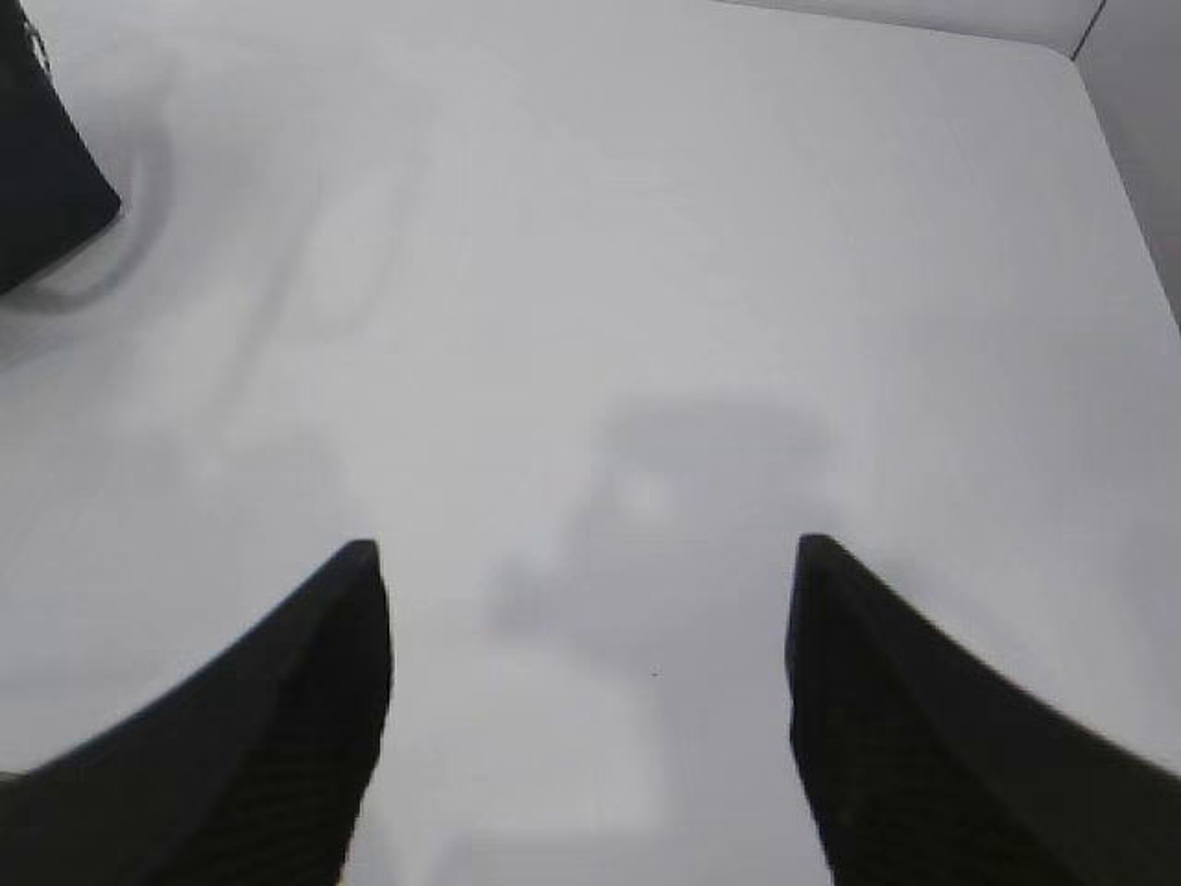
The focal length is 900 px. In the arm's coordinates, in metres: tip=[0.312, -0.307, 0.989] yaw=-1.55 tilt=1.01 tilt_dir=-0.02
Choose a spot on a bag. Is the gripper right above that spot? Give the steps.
Bag: pixel (39, 167)
Where the gripper would land: (530, 851)
Error right in the image ≈ -0.232 m
Error up in the image ≈ 0.283 m
Image right, in the arm's axes = (cos(yaw), sin(yaw)) = (cos(-1.55), sin(-1.55)) = (0.021, -1.000)
Image up, in the arm's axes = (-sin(yaw), cos(yaw)) = (1.000, 0.021)
Move = error right * image right + error up * image up = -0.232 * (0.021, -1.000) + 0.283 * (1.000, 0.021) = (0.278, 0.238) m
New position = tip + move = (0.312, -0.307) + (0.278, 0.238) = (0.590, -0.069) m
Distance to move = sqrt(0.278^2 + 0.238^2) = 0.366 m
Lined up (within 0.02 m)? 0.366 >= 0.02, so no
